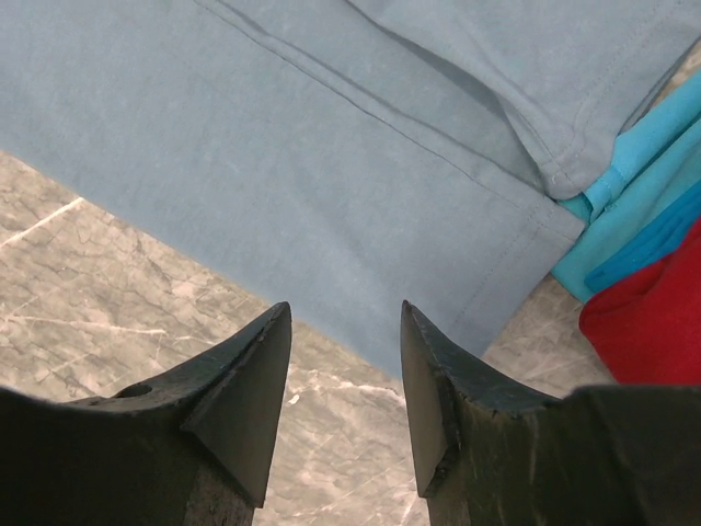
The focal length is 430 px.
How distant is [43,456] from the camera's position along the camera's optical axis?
0.04 m

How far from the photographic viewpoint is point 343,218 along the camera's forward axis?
0.722 ft

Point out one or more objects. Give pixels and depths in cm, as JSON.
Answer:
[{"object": "red t-shirt", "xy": [647, 317], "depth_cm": 15.7}, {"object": "teal t-shirt", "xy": [647, 187], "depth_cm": 19.2}]

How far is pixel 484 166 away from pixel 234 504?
0.18 m

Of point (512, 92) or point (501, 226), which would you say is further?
point (501, 226)

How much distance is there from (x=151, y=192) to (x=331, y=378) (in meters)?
0.14

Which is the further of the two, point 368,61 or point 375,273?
point 375,273

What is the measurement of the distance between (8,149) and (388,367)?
231 mm

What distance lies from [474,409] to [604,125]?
18.6 cm

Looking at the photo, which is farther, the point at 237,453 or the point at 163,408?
the point at 237,453

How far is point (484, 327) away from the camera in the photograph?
228 millimetres

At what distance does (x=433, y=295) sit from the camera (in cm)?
22.7

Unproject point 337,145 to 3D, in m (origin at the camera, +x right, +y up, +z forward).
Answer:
(-0.011, 0.057, 0.211)

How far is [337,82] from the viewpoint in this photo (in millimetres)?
205

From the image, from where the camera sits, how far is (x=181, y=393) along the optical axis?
0.239 ft

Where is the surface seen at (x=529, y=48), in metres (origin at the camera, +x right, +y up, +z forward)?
(0.078, 0.098, 0.197)

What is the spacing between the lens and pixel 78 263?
0.23 m

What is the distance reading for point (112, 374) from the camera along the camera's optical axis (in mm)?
250
